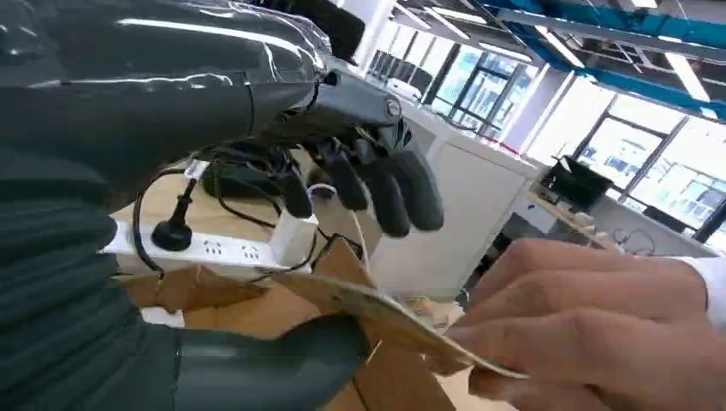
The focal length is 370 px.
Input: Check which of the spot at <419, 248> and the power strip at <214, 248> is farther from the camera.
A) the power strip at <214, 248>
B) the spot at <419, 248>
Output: B)
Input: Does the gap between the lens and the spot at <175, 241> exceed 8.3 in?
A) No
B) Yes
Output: B)
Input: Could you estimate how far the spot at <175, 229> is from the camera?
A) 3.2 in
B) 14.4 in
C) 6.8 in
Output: B)
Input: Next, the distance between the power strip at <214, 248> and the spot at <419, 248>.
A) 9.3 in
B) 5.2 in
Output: A)
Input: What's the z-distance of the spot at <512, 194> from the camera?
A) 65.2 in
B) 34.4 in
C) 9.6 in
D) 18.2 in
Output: D)
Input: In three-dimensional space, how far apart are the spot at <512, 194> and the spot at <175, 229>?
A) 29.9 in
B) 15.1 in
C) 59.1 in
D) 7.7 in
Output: B)
